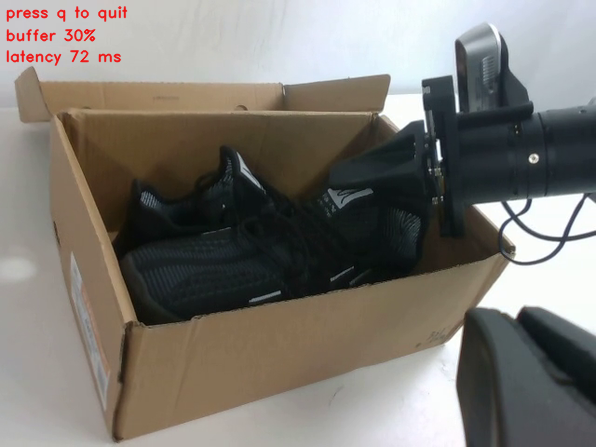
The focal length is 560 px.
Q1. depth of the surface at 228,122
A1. Approximately 50.1 centimetres.

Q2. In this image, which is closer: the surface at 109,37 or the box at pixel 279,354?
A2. Going with the box at pixel 279,354.

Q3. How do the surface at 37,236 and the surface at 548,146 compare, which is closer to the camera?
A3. The surface at 548,146 is closer.

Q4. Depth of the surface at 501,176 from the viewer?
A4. Around 36.2 centimetres.

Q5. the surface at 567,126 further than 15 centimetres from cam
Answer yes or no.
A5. Yes.

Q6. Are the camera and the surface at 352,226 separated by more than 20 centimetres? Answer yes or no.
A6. Yes.

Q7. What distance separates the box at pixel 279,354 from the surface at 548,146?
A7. About 22.0 centimetres apart.

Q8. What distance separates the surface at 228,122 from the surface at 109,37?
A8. Approximately 23.0 centimetres.

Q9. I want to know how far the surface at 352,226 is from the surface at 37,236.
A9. Close to 27.8 centimetres.

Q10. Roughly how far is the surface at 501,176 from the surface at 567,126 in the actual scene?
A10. About 4.7 centimetres apart.

